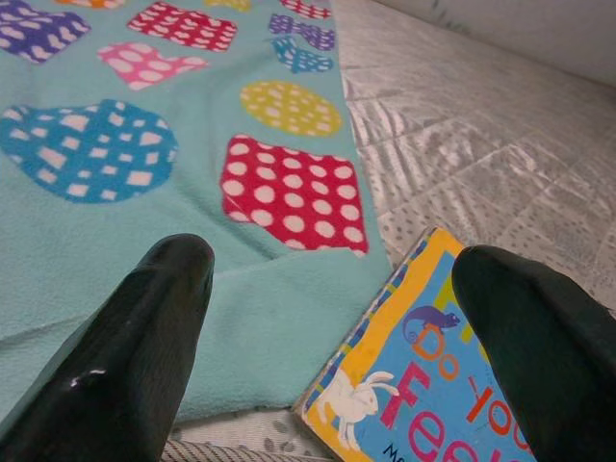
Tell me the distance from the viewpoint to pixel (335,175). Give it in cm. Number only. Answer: 42.6
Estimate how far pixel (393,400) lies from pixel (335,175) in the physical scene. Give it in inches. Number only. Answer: 9.8
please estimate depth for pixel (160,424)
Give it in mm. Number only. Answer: 71
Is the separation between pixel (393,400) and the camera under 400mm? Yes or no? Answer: yes
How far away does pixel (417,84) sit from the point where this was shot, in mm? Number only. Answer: 782
